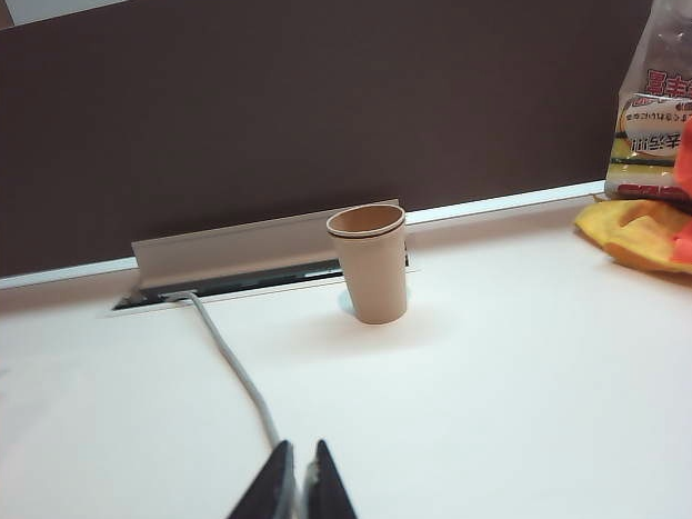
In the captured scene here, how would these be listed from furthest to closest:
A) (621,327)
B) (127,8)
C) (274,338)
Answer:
(127,8) > (274,338) > (621,327)

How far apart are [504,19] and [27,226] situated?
69.6cm

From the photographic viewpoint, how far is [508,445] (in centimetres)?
32.3

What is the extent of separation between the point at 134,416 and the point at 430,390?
0.245m

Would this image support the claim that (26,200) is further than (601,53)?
Yes

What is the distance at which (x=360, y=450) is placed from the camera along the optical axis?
0.341m

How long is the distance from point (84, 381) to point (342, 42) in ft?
1.526

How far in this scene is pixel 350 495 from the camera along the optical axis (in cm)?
30.9

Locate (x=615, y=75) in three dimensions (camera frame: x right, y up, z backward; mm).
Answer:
(328, 224, -612)

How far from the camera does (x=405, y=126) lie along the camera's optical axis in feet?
2.127

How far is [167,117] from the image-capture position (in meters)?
0.652

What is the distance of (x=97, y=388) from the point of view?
47.5 cm

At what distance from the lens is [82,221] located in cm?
72.4

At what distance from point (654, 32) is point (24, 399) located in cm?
76.0

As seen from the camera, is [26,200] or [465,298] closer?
[465,298]

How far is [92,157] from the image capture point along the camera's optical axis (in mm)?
679

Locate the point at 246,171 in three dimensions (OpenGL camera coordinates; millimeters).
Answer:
(-135, 119, -683)

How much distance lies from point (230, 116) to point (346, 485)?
0.487 meters

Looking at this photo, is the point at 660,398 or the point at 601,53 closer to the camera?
the point at 660,398

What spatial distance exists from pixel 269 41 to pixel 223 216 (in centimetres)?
24.0

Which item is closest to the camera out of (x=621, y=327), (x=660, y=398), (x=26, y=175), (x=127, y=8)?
(x=660, y=398)

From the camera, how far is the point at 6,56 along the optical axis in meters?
0.625

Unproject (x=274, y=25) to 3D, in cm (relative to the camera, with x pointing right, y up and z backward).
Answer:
(-8.4, 27.8, -59.9)
